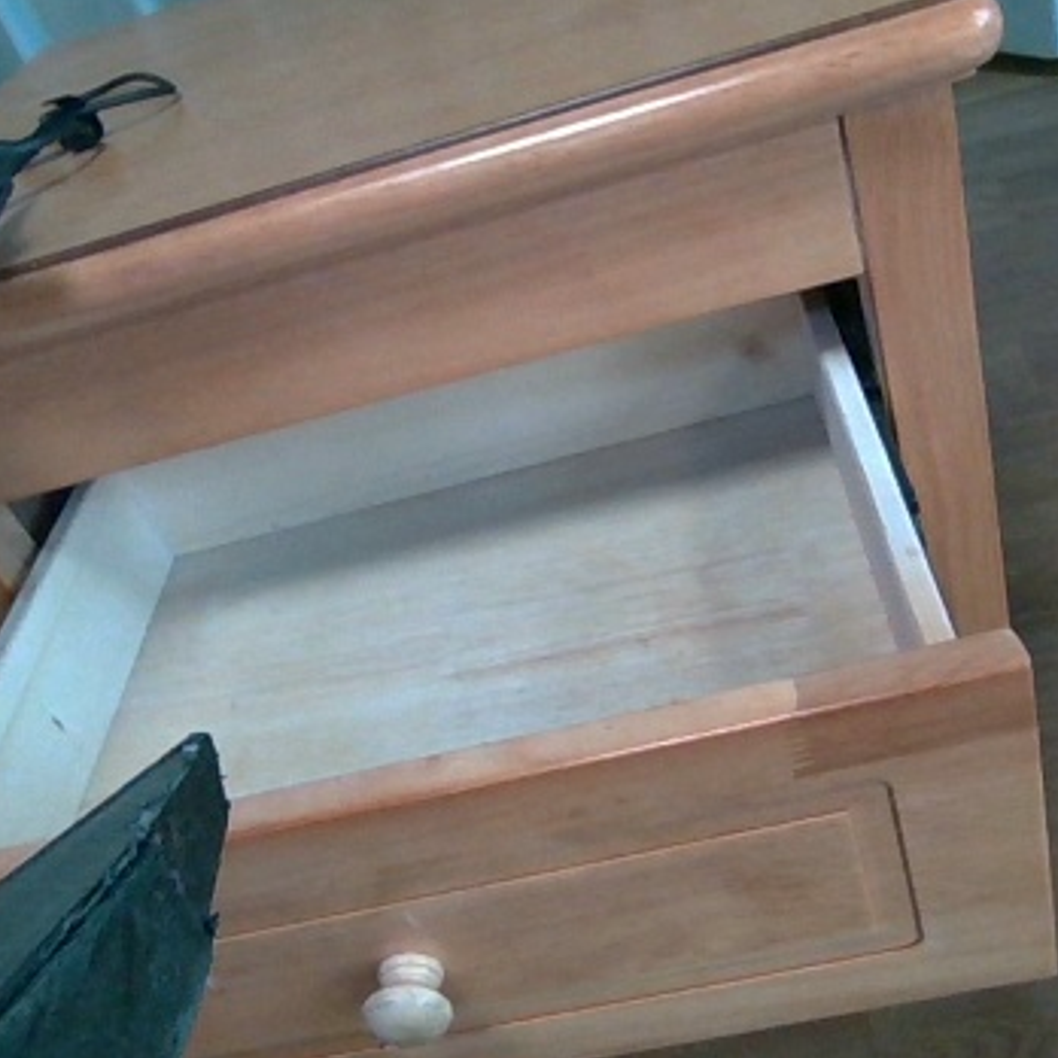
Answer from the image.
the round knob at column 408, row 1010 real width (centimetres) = 2
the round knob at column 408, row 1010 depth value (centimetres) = 33
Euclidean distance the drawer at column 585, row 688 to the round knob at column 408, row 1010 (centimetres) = 16
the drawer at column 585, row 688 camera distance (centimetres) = 47
